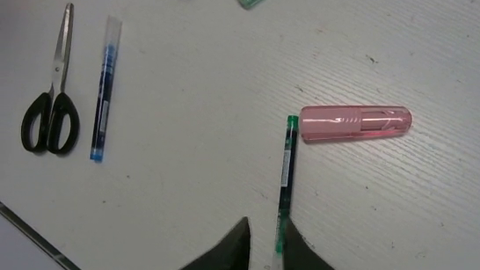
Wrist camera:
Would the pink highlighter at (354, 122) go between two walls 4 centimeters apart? yes
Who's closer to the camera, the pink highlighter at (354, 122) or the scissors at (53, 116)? pink highlighter
